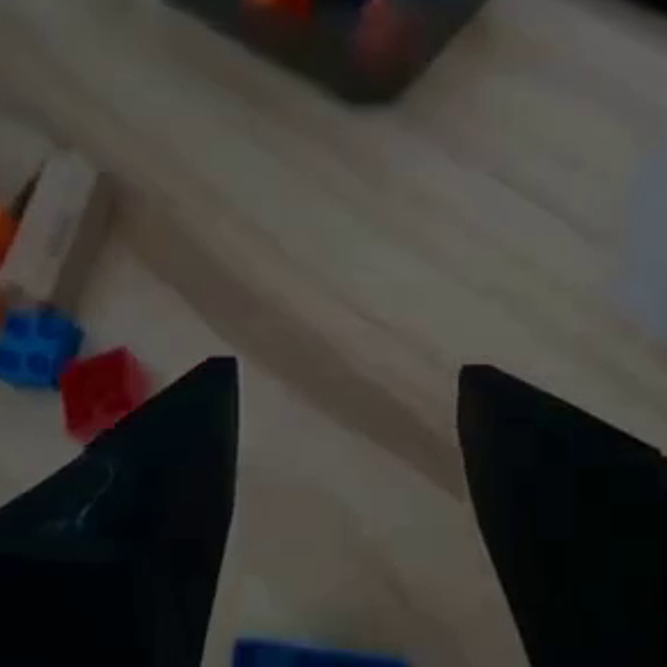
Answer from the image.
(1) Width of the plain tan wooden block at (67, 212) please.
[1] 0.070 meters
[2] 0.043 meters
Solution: 2
